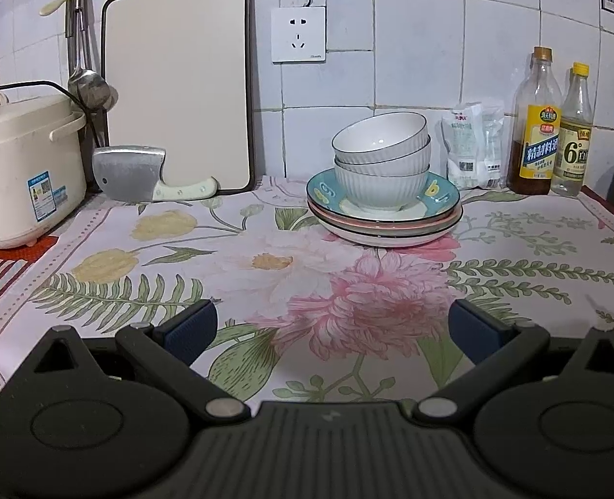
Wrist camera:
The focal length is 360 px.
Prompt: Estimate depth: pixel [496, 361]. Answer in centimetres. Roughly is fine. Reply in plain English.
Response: Relative to the camera, pixel [496, 361] sits at a depth of 7 centimetres.

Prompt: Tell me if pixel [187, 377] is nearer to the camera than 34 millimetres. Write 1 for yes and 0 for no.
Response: 0

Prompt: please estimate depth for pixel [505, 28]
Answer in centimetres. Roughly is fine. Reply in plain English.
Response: In this image, the depth of pixel [505, 28] is roughly 46 centimetres.

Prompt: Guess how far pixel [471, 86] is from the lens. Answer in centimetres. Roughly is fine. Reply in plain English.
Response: Looking through the camera, pixel [471, 86] is about 52 centimetres away.

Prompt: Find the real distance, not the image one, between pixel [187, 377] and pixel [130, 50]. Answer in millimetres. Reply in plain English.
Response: The segment joining pixel [187, 377] and pixel [130, 50] has a length of 613 millimetres.

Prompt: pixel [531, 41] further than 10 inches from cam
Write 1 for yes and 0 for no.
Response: 1

